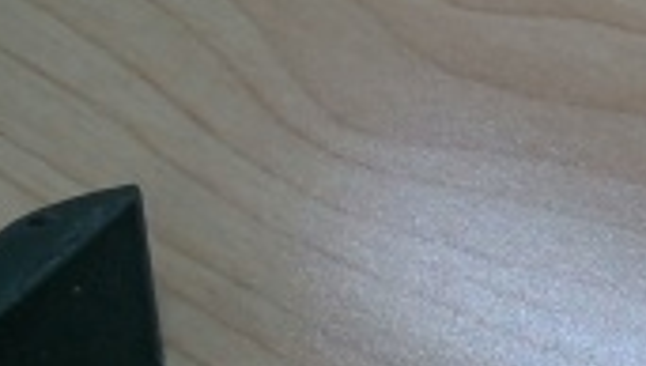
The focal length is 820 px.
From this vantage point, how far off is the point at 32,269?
7.4 centimetres.
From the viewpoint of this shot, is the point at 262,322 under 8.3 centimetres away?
No.
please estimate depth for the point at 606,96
11.4 centimetres.
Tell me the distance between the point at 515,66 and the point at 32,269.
7.2 centimetres.
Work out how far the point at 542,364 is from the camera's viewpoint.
10.2 centimetres.
